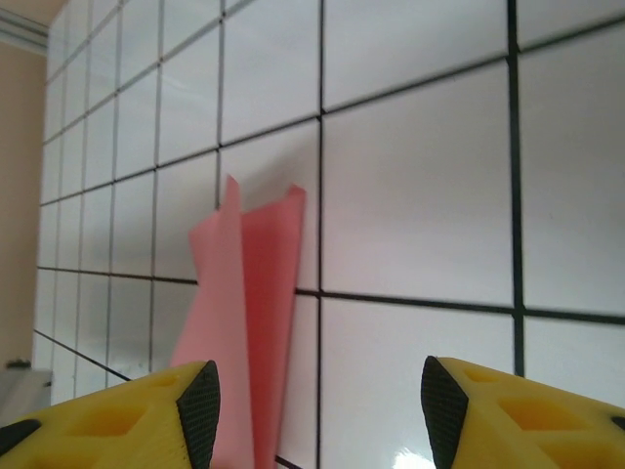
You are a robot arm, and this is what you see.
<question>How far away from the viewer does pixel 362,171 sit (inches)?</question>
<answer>7.7 inches</answer>
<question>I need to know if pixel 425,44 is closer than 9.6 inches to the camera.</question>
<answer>yes</answer>
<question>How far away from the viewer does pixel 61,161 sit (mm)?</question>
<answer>553 millimetres</answer>
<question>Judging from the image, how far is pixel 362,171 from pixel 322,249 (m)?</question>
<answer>0.047 metres</answer>
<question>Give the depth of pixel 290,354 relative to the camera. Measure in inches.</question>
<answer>8.9 inches</answer>
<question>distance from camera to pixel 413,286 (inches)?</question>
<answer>6.9 inches</answer>
